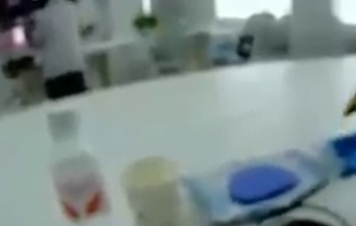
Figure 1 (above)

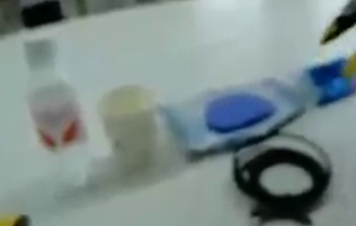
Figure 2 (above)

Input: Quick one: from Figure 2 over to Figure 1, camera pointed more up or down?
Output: up
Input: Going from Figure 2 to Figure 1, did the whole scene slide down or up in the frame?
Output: down
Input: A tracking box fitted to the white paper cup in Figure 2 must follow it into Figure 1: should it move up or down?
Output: down
